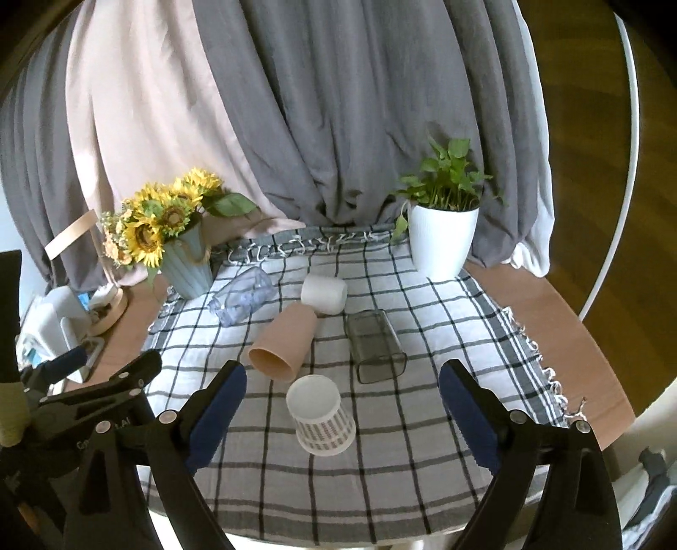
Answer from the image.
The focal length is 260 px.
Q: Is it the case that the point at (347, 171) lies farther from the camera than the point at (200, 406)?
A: yes
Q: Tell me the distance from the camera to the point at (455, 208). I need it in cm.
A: 44.1
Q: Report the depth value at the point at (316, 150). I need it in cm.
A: 50.6
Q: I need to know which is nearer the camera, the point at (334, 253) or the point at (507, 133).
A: point at (507, 133)
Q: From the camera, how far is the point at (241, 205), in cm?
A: 52.1
